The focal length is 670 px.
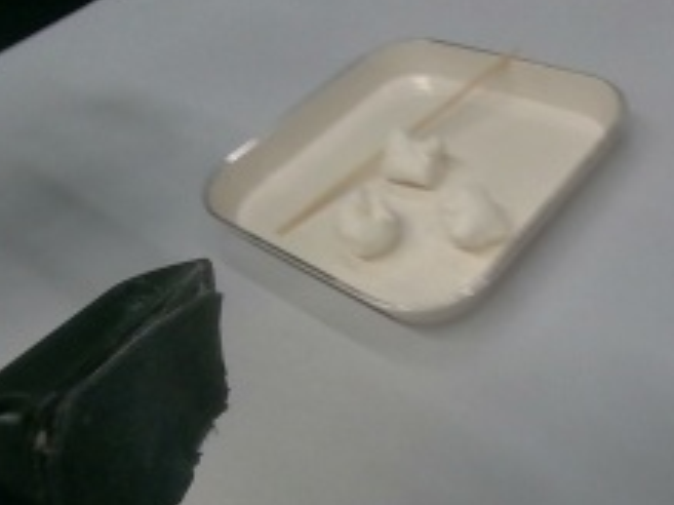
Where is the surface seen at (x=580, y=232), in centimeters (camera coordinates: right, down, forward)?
(9.5, -0.8, 25.0)

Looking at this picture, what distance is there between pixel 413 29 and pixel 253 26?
0.396ft

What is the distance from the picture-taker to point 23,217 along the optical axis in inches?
14.90

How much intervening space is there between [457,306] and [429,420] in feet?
0.129

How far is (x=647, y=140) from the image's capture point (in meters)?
0.273

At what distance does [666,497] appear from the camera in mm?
173

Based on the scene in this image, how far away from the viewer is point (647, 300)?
219 millimetres

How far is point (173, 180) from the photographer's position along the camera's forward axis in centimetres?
36.2

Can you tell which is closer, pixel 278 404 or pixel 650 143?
pixel 278 404

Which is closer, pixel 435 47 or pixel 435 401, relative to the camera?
pixel 435 401

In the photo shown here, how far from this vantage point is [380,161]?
318 millimetres

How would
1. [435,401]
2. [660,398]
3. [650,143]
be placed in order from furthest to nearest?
[650,143]
[435,401]
[660,398]

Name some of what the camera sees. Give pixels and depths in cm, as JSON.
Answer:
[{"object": "tray", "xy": [533, 137], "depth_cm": 29.4}]

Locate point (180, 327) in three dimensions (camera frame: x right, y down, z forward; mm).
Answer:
(-17, 8, 78)

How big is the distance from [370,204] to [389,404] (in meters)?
0.088

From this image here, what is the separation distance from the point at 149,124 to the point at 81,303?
0.137 meters

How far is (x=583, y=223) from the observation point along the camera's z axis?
0.253 meters

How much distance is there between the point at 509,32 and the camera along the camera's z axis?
14.54 inches
